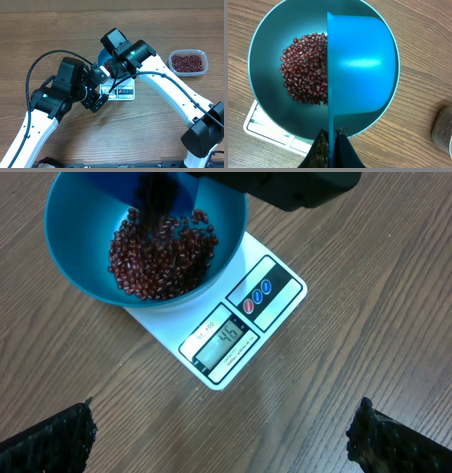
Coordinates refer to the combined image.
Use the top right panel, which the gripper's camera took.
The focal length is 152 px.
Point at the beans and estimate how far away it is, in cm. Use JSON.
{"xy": [305, 67], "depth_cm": 21.4}
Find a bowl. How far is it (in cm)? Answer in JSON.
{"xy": [265, 61], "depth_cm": 18.1}
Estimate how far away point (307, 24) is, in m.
0.208
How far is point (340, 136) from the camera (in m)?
0.082
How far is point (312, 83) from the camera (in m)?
0.215
